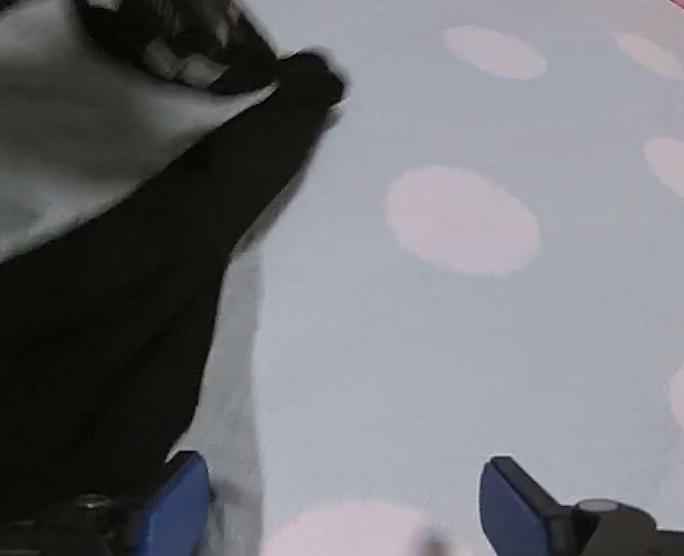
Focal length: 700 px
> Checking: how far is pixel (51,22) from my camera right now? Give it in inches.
Somewhere near 13.0 in.
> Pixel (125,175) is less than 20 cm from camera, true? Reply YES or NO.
NO.
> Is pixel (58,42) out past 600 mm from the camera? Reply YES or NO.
NO.
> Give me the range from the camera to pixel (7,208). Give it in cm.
Maybe 24.7 cm.
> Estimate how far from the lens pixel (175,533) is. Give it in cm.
Approximately 11.4 cm.
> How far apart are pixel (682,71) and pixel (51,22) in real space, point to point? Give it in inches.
I'd say 18.4 in.
